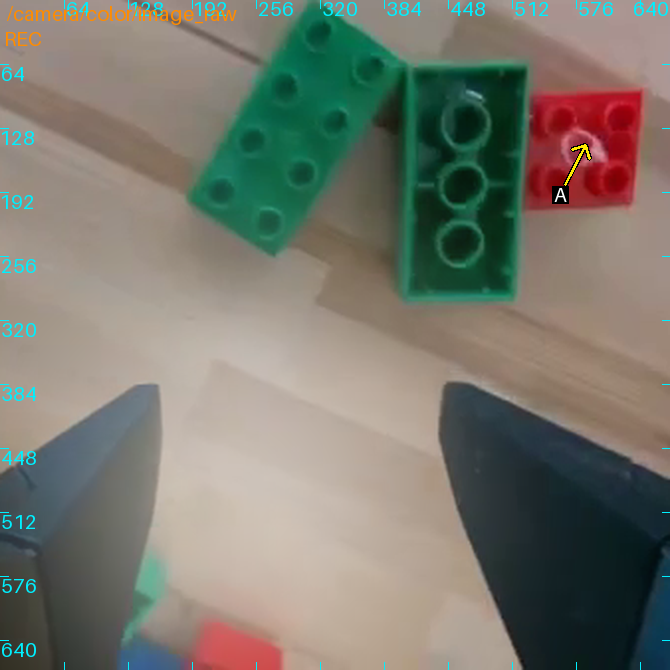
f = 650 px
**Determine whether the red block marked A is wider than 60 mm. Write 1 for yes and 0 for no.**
0

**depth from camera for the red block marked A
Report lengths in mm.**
Its depth is about 171 mm.

